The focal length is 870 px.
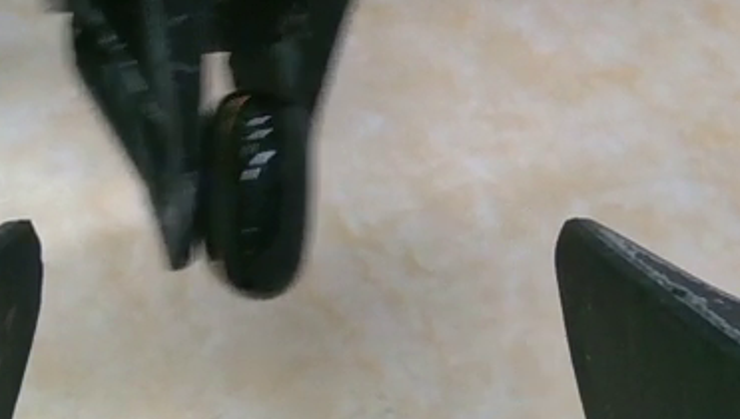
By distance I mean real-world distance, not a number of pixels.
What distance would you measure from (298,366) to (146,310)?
0.284 feet

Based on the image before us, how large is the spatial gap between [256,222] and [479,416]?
286 millimetres

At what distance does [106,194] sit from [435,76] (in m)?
0.223

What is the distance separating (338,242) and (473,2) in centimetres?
21.3

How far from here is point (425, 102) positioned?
0.555 metres

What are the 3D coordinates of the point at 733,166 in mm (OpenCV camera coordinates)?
(232, -29, 566)

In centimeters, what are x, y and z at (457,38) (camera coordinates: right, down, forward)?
(5.9, -11.7, 58.5)

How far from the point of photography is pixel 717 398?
0.096m

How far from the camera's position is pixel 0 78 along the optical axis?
0.519 metres

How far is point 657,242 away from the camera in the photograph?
53.2 cm

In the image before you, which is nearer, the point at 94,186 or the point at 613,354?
the point at 613,354

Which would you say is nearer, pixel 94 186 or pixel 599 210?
pixel 94 186

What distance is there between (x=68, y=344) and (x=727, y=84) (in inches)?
17.93

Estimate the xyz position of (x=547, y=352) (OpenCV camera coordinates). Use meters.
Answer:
(0.096, 0.077, 0.488)

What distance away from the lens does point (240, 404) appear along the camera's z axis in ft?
1.477

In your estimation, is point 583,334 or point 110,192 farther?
point 110,192

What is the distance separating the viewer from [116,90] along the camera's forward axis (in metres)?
0.242

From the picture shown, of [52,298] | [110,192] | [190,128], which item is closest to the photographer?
[190,128]

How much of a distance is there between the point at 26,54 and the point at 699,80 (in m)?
0.447

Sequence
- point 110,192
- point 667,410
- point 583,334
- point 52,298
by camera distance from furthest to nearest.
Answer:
point 110,192 > point 52,298 > point 583,334 > point 667,410

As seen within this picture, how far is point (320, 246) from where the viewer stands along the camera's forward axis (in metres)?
0.498

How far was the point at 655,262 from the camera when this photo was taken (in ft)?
0.406

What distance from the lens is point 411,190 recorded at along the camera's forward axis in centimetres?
52.3
